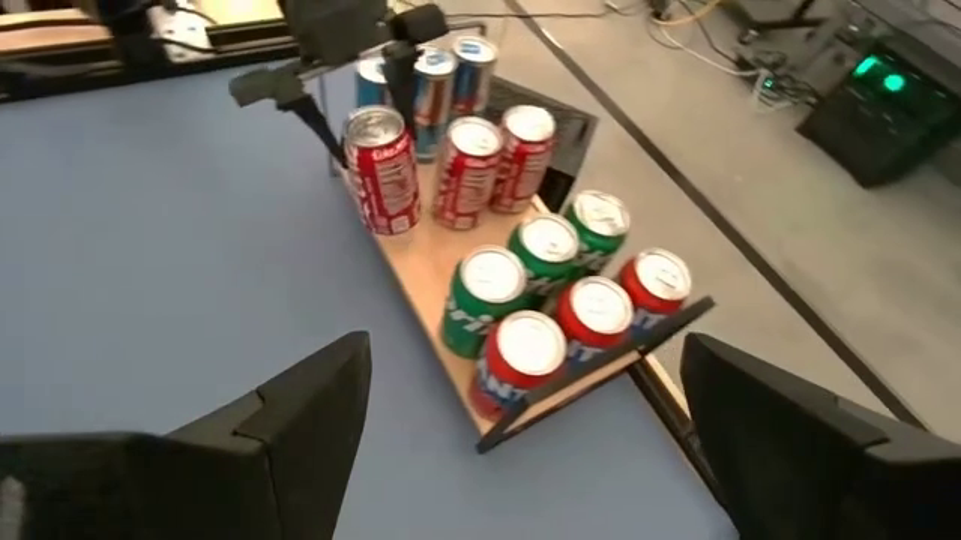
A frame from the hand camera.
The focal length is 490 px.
> Does the red Coca-Cola can at (x=379, y=143) lie on the left-hand or right-hand side of the gripper?
left
> Along the gripper's forward direction, how far do the fingertips have left to the green can at (x=488, y=282)? In millimetres, please. Leave out the unit.
279
> How far forward must the end effector still travel before its fingertips draw even with the red Coca-Cola can at (x=379, y=143)? In millimetres, please. Leave out the unit.
343
> how far sideways is the green can at (x=488, y=282) from the tool tip
In millimetres, please. Leave out the unit. Use signs: + is right.
-9
> Homework: given the wrist camera view, must the robot's hand move up or down to point directly at the red Coca-Cola can at (x=379, y=143)?
up
